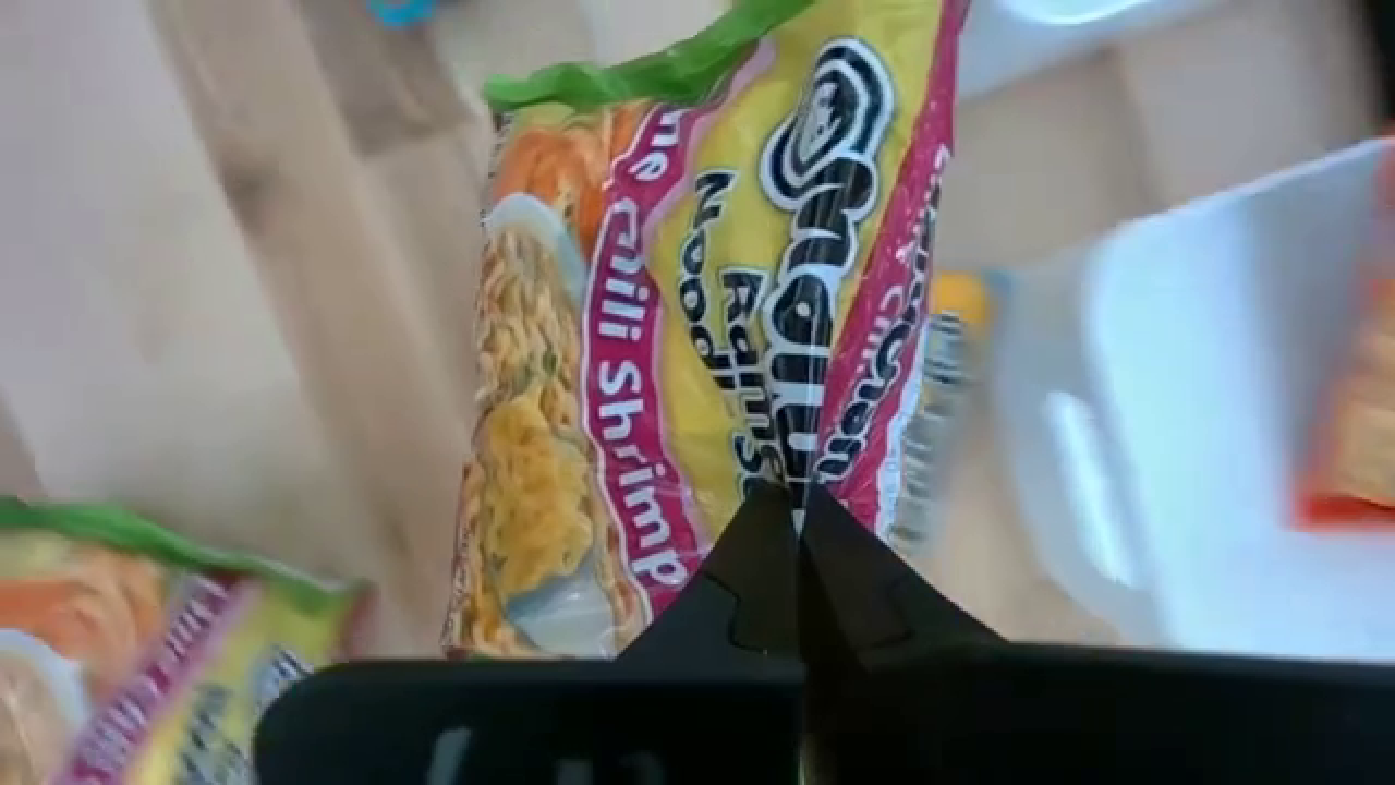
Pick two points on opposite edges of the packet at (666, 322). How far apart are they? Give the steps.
Physical size ≈ 8.3 cm
Edge pixels: (478, 308), (925, 343)
Size in the image = √((925 - 478)² + (343 - 308)²) = 448 px
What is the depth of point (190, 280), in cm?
22.6
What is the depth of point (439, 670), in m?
0.035
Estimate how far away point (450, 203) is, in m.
0.232
